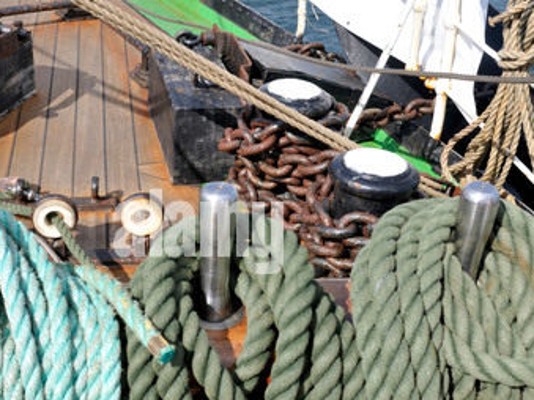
Pick the nearer of the pile of rusty chain at column 295, row 188 and the metal belaying pin at column 216, row 282. Return JSON.
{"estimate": "metal belaying pin"}
